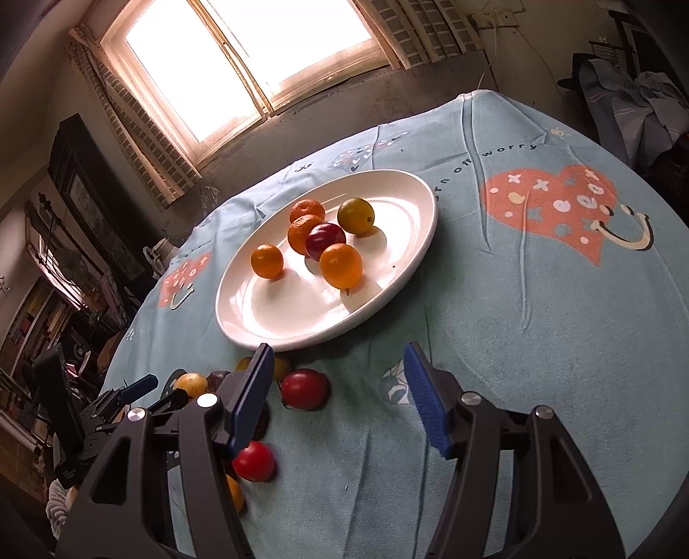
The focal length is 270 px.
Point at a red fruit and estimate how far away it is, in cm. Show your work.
Location: (324, 235)
Edge pixels: (306, 250), (340, 228)
Size in the image = √((340 - 306)² + (250 - 228)²) = 40 px
Physical size ≈ 4.0 cm
Depth = focal length · physical size / size in the image = 270 · 4.0 / 40 = 27.0 cm
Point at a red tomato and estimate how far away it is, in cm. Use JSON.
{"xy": [254, 462], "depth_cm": 13.6}
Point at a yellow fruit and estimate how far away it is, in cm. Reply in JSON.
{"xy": [192, 383], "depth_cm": 21.6}
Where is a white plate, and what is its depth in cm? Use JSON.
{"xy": [293, 311], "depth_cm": 24.6}
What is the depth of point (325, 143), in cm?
100.9
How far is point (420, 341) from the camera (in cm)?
16.4
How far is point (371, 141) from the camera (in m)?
0.463
